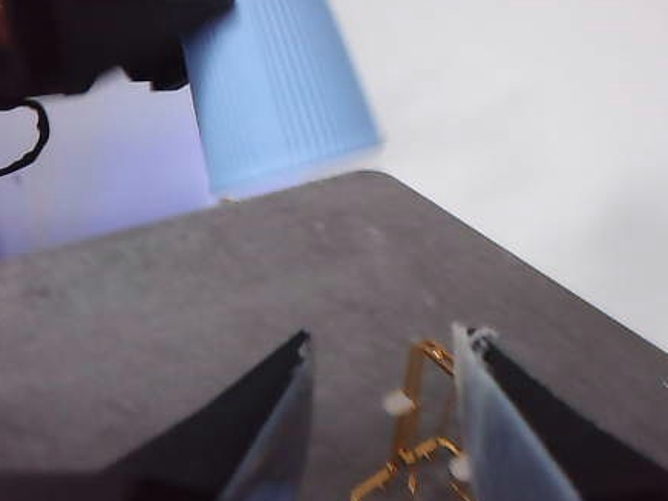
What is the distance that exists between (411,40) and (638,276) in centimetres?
49.9

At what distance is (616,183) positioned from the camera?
0.864 metres

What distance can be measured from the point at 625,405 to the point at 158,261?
0.619m

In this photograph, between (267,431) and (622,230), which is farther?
(622,230)

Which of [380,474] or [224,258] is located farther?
[224,258]

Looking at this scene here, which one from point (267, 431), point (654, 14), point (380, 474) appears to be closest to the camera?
point (267, 431)

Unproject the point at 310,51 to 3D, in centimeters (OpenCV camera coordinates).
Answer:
(-0.9, -7.8, 26.9)

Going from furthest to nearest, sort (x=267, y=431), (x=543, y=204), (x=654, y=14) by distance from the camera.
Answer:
(x=543, y=204) → (x=654, y=14) → (x=267, y=431)

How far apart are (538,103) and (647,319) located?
12.80 inches

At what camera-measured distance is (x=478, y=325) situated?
2.925 feet

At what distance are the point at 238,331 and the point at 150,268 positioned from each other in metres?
0.170

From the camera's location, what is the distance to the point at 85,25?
0.269 metres

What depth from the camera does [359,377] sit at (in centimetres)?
80.4

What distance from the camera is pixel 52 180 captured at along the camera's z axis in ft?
4.495

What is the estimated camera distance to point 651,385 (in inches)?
32.32

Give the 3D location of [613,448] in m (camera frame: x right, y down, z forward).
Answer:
(0.036, 0.025, 0.088)

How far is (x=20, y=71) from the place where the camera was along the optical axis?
10.75 inches

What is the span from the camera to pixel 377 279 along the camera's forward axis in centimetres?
95.8

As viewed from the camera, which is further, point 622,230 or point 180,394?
point 622,230

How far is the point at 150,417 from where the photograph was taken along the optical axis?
0.738 meters

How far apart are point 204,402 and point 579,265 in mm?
538

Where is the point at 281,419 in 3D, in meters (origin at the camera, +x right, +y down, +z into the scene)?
(-0.007, 0.024, 0.102)

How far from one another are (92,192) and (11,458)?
80.2cm
